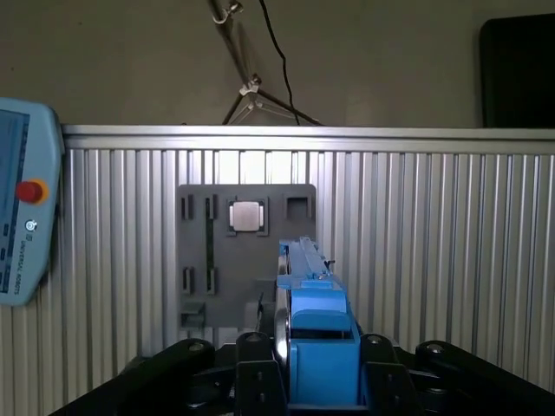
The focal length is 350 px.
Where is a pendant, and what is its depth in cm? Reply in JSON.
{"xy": [22, 216], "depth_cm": 48.2}
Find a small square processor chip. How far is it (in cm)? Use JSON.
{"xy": [247, 216], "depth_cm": 49.3}
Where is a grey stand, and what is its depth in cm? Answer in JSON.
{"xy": [247, 277], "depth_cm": 51.2}
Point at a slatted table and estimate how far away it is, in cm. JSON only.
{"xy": [434, 260], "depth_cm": 51.0}
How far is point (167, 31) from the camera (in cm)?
130.3
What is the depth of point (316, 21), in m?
1.288
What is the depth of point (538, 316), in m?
0.510
